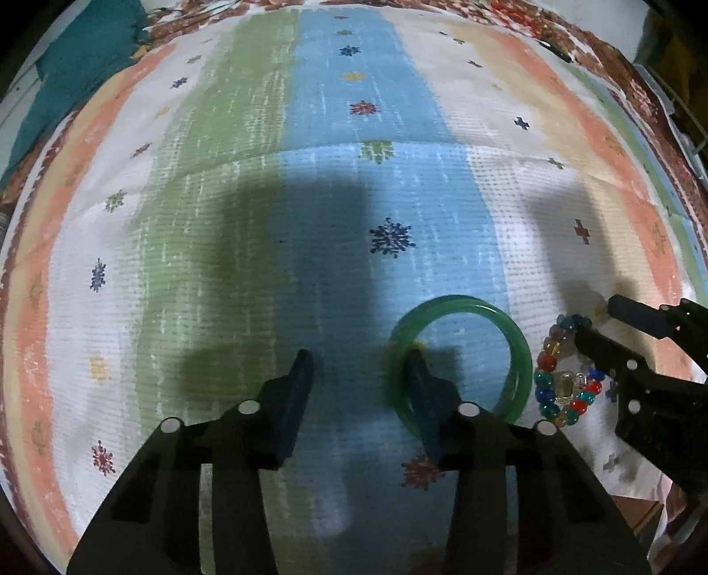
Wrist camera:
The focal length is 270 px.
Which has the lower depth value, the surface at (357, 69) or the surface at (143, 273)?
The surface at (143, 273) is closer to the camera.

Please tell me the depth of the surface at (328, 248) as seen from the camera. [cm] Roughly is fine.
13 cm from the camera.

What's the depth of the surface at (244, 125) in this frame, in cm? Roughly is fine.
About 16 cm from the camera.

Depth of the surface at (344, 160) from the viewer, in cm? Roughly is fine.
Roughly 15 cm.

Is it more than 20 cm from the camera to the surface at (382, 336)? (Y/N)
N

